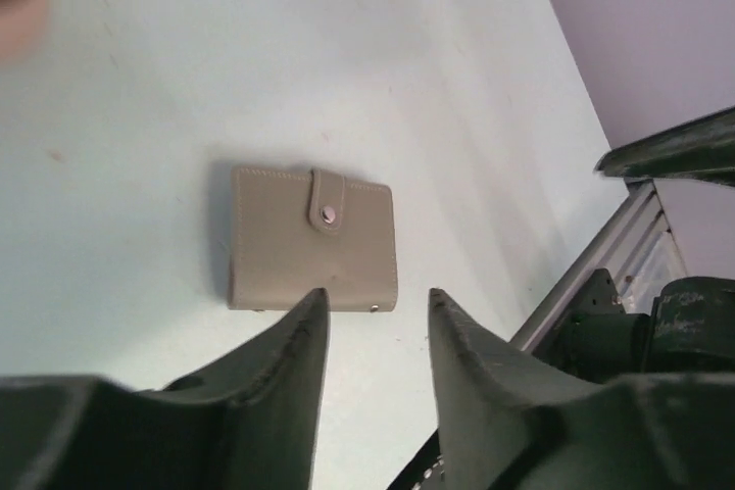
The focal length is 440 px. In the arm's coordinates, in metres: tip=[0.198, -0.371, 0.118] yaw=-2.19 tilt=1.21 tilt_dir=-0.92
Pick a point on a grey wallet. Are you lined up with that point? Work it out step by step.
Grey wallet: at (311, 216)
Going straight down, the gripper lands at: (252, 317)
Error right in the picture ≈ 0.022 m
Error up in the picture ≈ 0.056 m
Picture right, in the arm's axes = (cos(yaw), sin(yaw)) = (cos(-2.19), sin(-2.19)) = (-0.580, -0.814)
Picture up, in the arm's axes = (-sin(yaw), cos(yaw)) = (0.814, -0.580)
Move = error right × picture right + error up × picture up = 0.022 × (-0.580, -0.814) + 0.056 × (0.814, -0.580) = (0.033, -0.050) m
Goal = tip + move = (0.198, -0.371) + (0.033, -0.050) = (0.231, -0.421) m
Length of the move = √(0.033² + (-0.050)²) = 0.060 m
Lined up (within 0.02 m)? 0.060 ≥ 0.02, so no
